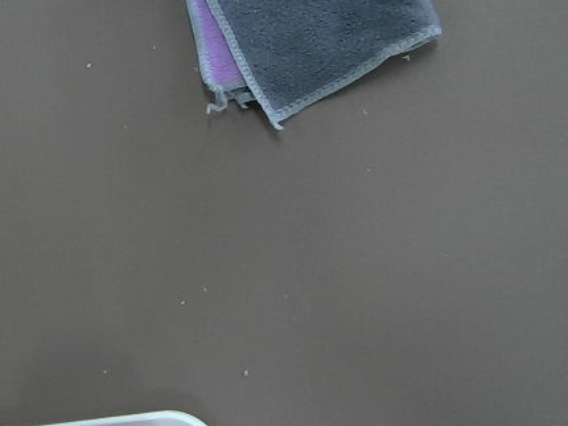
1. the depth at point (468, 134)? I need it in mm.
326 mm.
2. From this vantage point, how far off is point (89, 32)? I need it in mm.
364 mm.
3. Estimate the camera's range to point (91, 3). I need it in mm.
363 mm.
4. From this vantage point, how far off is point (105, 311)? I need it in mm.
361 mm.
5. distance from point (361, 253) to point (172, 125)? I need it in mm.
131 mm.
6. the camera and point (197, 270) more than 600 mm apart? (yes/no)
No.
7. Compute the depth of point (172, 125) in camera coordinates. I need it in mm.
355 mm.
